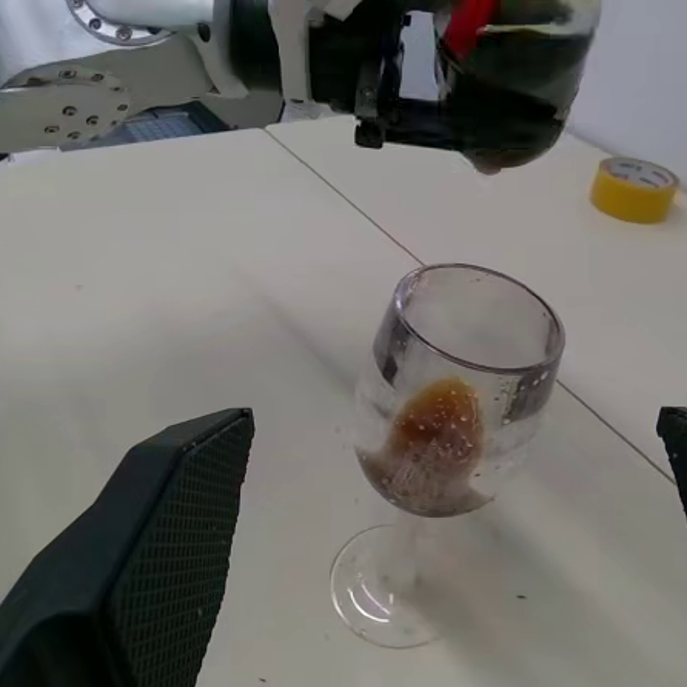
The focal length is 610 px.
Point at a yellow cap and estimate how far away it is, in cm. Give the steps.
Pixel: (633, 191)
Edge pixels: (595, 178), (671, 202)
Size in pixels = √((671 - 595)² + (202 - 178)²) = 80 px
Actual size ≈ 8.0 cm
Depth = focal length × actual size / size in pixels = 610 × 8.0 / 80 = 61.0 cm
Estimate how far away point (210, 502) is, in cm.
8.2
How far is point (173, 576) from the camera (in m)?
0.069
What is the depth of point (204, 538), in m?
0.079
